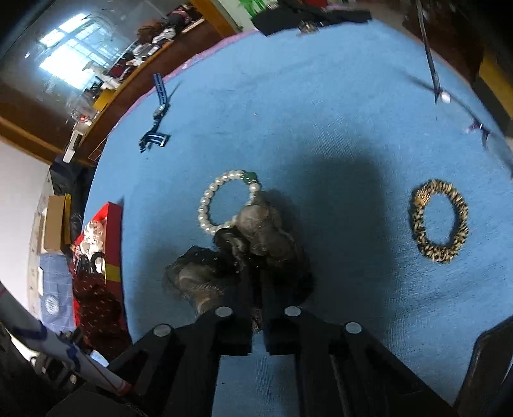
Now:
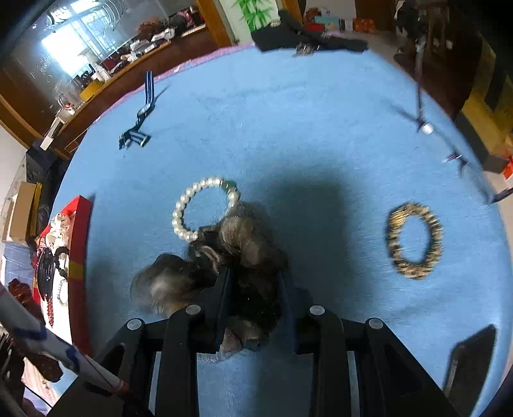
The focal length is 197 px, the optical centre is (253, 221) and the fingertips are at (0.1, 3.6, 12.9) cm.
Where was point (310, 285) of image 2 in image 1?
[334, 273]
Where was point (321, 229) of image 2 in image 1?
[344, 213]
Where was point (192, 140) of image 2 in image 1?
[210, 134]
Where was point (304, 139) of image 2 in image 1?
[319, 120]
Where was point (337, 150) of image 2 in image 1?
[353, 129]
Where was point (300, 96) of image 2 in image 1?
[310, 76]
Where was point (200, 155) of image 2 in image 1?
[219, 149]
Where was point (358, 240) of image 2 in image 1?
[382, 223]
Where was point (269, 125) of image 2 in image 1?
[282, 110]
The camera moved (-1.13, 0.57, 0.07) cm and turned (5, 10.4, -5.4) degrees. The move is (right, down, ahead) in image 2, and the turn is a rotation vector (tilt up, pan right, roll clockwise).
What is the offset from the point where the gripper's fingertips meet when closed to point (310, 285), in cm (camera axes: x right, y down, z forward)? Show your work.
Same point in image 1: (334, 273)
Lens distortion: too large to triangulate
Depth ≈ 13.5 cm
Right of the camera ≈ 4.2 cm
Down from the camera ≈ 4.6 cm
From the fingertips = (right, down, depth) - fingertips = (4.2, 4.6, 13.5) - (0.1, 3.6, 12.9) = (4.1, 1.0, 0.6) cm
Between the fingers? maybe
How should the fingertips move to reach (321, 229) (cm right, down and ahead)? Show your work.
Same point in image 1: (344, 213)
Lens distortion: too large to triangulate
Depth ≈ 14.9 cm
Right of the camera ≈ 5.4 cm
Down from the camera ≈ 0.6 cm
From the fingertips = (right, down, depth) - fingertips = (5.4, 0.6, 14.9) - (0.1, 3.6, 12.9) = (5.3, -3.0, 2.0) cm
Between the fingers? no
